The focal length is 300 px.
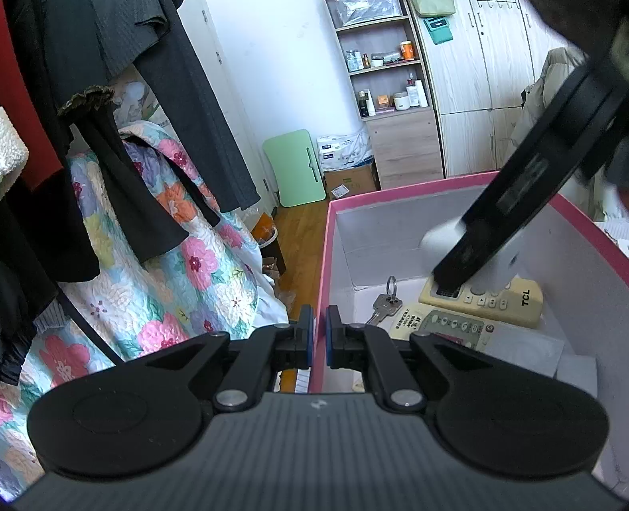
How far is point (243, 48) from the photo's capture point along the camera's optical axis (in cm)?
178.1

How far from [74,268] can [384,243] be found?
18.60 inches

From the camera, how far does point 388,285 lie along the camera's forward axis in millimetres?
314

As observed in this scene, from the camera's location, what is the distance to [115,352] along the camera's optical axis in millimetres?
508

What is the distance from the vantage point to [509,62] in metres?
1.263

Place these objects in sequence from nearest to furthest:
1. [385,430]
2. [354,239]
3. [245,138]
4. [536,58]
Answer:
[385,430] → [354,239] → [536,58] → [245,138]

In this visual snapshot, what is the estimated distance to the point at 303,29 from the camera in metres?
1.650

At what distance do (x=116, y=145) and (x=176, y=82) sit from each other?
236 millimetres

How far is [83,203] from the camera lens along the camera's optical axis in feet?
1.544

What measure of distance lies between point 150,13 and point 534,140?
0.857 metres

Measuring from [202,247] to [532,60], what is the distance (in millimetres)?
2169

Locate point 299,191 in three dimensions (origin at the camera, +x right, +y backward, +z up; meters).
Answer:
(-0.121, -2.393, 0.526)

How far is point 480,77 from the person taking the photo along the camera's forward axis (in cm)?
137.7

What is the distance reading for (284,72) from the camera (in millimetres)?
1872

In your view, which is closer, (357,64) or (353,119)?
(357,64)

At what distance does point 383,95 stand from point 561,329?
1.933 meters

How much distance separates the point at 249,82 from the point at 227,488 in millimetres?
2384

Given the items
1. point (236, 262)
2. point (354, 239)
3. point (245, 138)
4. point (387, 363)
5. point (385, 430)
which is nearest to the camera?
point (385, 430)

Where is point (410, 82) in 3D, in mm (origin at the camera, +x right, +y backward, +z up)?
(622, -1611, 1108)

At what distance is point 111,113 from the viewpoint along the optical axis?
605mm

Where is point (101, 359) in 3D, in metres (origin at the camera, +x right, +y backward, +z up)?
(-0.460, -0.495, -0.232)

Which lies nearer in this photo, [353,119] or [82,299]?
[82,299]

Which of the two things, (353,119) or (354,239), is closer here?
(354,239)
